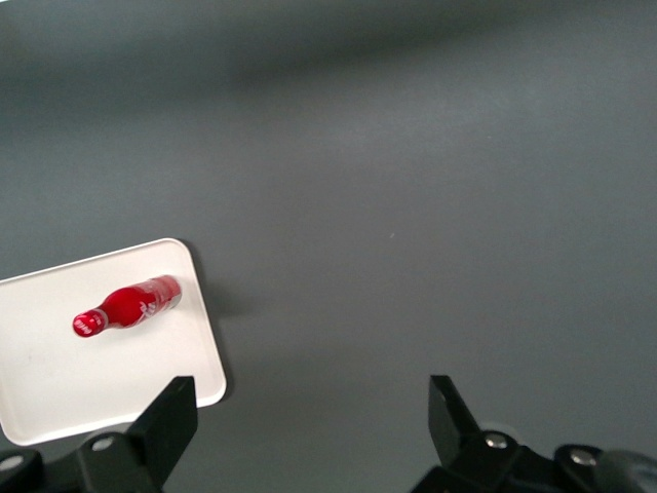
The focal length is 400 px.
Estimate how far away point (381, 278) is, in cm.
59.0
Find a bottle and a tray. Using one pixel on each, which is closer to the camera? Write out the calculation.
Bottle: pixel (128, 306), depth ≈ 47.5 cm
Tray: pixel (63, 381), depth ≈ 62.3 cm
Compare the depths: 47.5 < 62.3
Closer: bottle
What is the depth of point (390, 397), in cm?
60.4
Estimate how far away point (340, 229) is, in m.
0.587
